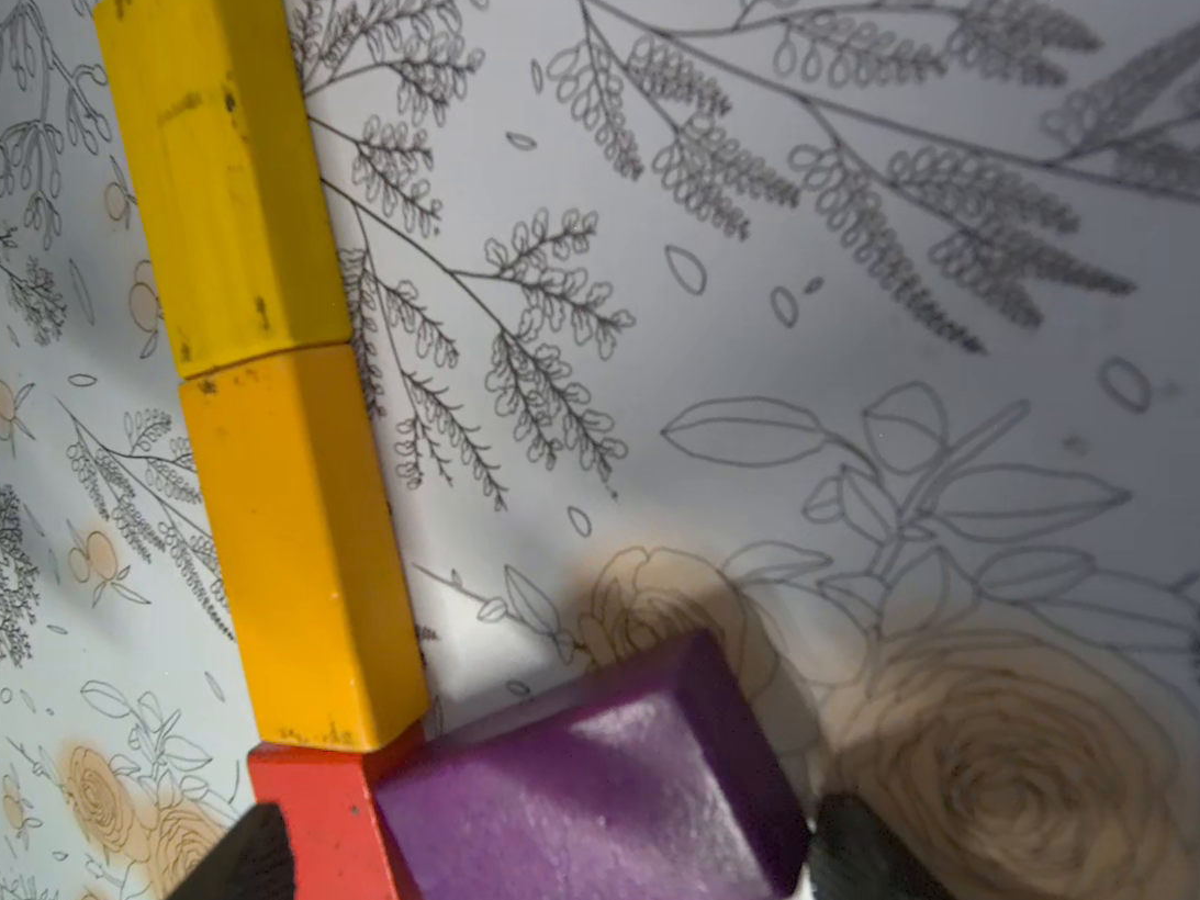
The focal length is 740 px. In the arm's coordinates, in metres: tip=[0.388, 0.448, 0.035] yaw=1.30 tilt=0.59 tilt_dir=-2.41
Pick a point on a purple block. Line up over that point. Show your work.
Purple block: pixel (597, 796)
Where the gripper would land: (568, 820)
Error right in the image: about 0.005 m
Error up in the image: about 0.004 m
Image right, in the arm's axes = (cos(yaw), sin(yaw)) = (cos(1.30), sin(1.30)) = (0.267, 0.964)
Image up, in the arm's axes = (-sin(yaw), cos(yaw)) = (-0.964, 0.267)
Move = error right * image right + error up * image up = 0.005 * (0.267, 0.964) + 0.004 * (-0.964, 0.267) = (-0.003, 0.006) m
Goal = tip + move = (0.388, 0.448) + (-0.003, 0.006) = (0.385, 0.454) m
Length of the move = sqrt((-0.003)^2 + 0.006^2) = 0.007 m
Already lined up (within 0.02 m)? 0.007 < 0.02, so yes
